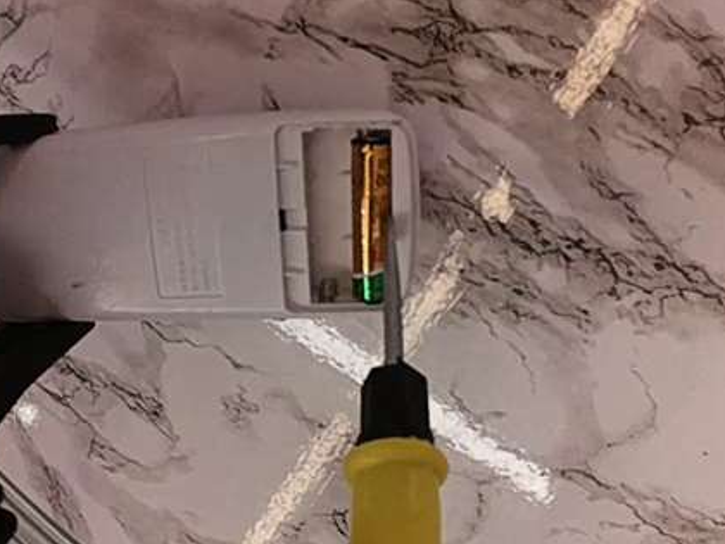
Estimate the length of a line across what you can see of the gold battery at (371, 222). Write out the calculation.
Real span: about 4.4 cm
Edge pixels: (371, 130), (371, 303)
Span in the image = 303 - 130 = 173 px
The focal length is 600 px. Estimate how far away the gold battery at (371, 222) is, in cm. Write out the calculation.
Depth = focal length * real span / span in the image = 600 * 4.4 / 173 = 15.3 cm
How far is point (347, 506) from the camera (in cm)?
21.9
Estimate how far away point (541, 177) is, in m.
0.170
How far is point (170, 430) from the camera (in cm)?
23.2
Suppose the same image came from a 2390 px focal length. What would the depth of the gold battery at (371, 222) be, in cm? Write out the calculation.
Depth = focal length * real span / span in the image = 2390 * 4.4 / 173 = 60.8 cm
